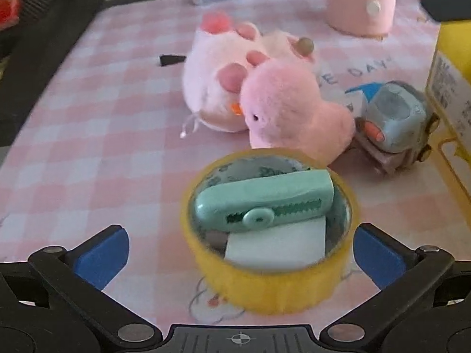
With scissors working up from the picture's bottom, which of the yellow tape roll @ (270, 270) or the mint green correction tape @ (264, 201) do they reach first? the yellow tape roll
If I poke the left side of the mint green correction tape @ (264, 201), as seen in the image, does it move closer to the small grey toy @ (394, 117)? yes
If the robot shifts sideways to the camera's left, does it go away from or toward the small grey toy @ (394, 117)? away from
